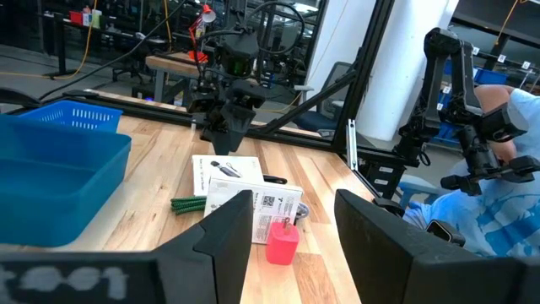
The physical length of the pink plug comes to roughly 5.4 cm.
The true width of the pink plug is 3.5 cm.
The z-distance from the camera to the pink plug is 32.4 cm.
